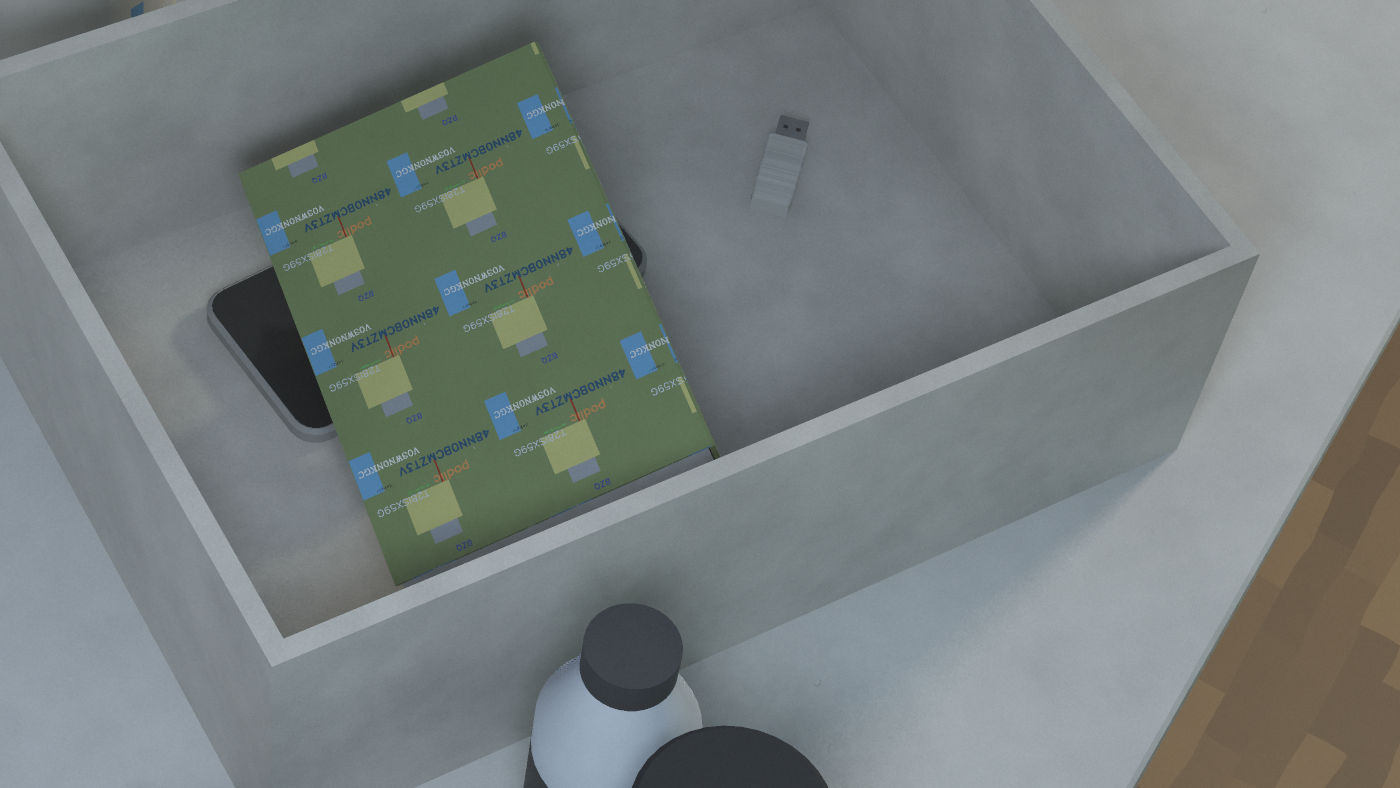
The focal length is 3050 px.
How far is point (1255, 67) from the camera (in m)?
1.288
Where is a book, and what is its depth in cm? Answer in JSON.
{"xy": [474, 317], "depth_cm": 105.7}
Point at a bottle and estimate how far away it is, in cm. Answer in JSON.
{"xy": [611, 703], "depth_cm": 91.0}
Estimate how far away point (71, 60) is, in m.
1.059
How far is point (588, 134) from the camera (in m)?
1.218
